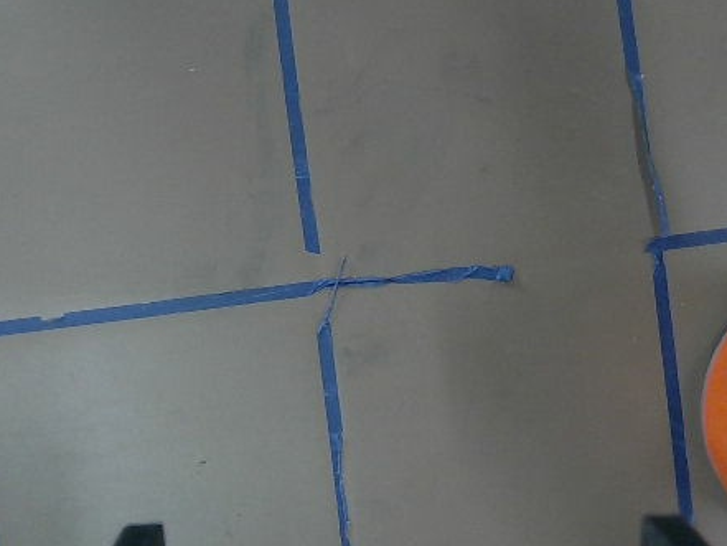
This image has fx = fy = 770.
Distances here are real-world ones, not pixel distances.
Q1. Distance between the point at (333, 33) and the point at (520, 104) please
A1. About 138 millimeters

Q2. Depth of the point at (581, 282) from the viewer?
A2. About 539 millimeters

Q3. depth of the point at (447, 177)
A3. About 531 millimeters

